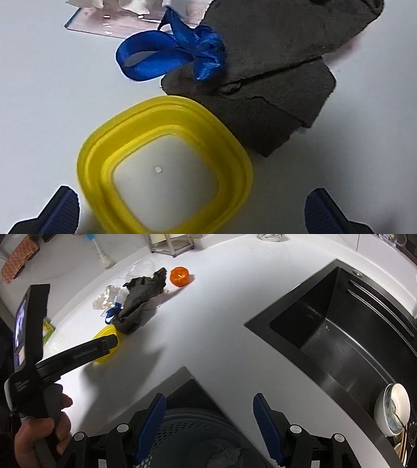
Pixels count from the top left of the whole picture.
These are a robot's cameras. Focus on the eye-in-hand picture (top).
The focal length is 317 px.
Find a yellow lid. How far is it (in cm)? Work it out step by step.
Position in the image: (165, 203)
Endpoints: (100, 223), (225, 127)
Apparent span = √((225 − 100)² + (223 − 127)²) = 158 px
Actual span ≈ 7.3 cm
Distance = focal length × actual span / apparent span = 317 × 7.3 / 158 = 14.6 cm
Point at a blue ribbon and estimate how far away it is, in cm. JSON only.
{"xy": [172, 56], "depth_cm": 18.2}
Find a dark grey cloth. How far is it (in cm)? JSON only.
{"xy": [276, 49], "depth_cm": 16.0}
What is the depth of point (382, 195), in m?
0.148
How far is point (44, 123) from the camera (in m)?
0.168
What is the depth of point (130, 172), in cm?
15.4
